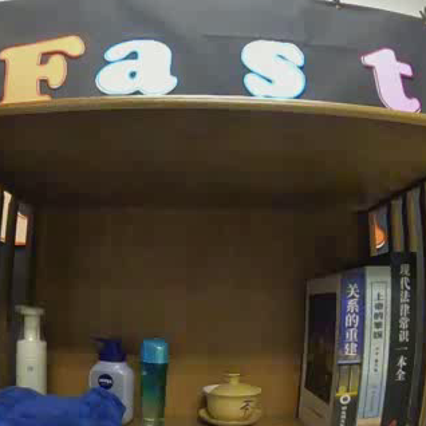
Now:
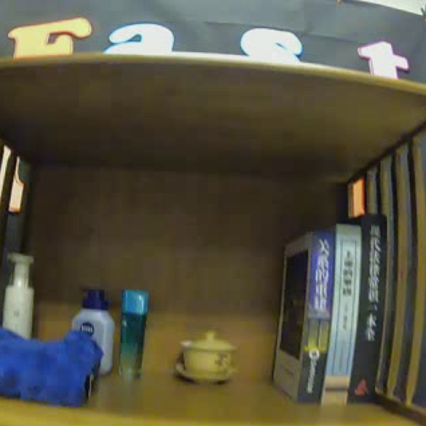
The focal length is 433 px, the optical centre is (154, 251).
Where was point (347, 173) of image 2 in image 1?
[368, 202]
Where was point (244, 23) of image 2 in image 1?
[243, 35]
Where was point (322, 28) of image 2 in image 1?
[322, 37]
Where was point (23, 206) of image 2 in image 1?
[28, 251]
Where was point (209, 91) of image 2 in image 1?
[218, 131]
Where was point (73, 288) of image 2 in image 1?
[86, 336]
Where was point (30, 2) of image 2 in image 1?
[19, 19]
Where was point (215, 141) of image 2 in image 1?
[231, 178]
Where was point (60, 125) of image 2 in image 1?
[61, 166]
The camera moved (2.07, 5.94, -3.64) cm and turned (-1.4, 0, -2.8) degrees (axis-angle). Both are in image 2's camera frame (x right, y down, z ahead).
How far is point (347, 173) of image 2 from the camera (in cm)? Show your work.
Match in image 1: (368, 202)
Lens distortion: too large to triangulate
Depth: about 64.6 cm
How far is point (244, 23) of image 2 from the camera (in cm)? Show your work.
Match in image 1: (243, 35)
Lens distortion: too large to triangulate
Depth: about 122.8 cm
